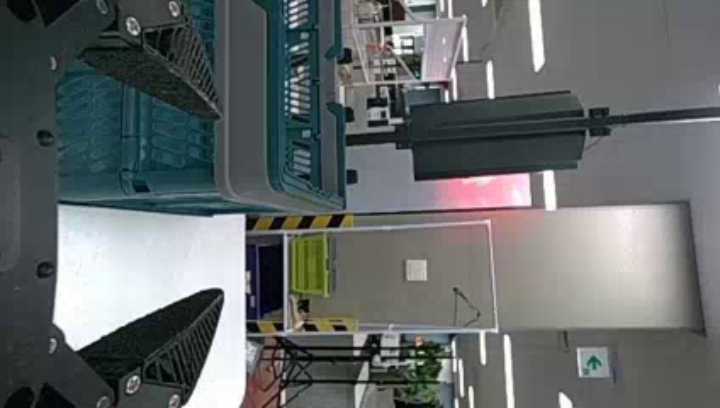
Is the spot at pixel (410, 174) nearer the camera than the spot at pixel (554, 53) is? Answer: Yes
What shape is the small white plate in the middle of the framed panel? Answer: Roughly square
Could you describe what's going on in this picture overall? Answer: The view is turned sideways and shows an indoor space with a plain wall, ceiling lights and some greenery in the background. Two dark gripper fingers reach in over a white surface, next to a large teal plastic crate. Farther back there is a white-framed area with black and yellow striped edging and a bright yellow-green bin.
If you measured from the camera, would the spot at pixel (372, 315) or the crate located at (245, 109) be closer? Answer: Comparing how far the spot at pixel (372, 315) and the crate located at (245, 109) are from the camera, the nearer is the crate located at (245, 109).
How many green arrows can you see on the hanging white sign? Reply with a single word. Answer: One
